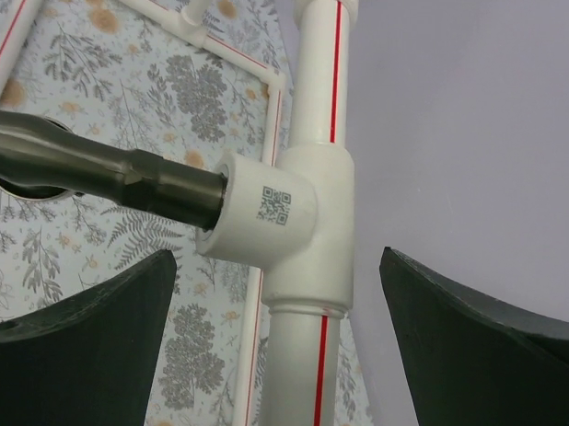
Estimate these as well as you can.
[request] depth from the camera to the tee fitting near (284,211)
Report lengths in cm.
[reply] Its depth is about 12.1 centimetres.
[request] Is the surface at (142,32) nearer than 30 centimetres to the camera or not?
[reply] No.
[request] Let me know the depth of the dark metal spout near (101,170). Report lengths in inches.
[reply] Looks like 4.2 inches.
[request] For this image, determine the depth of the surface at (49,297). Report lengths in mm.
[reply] Somewhere near 398 millimetres.
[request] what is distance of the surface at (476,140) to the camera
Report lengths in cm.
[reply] 47.0 centimetres.
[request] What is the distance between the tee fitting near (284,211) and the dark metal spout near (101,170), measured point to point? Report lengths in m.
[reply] It's about 0.058 metres.
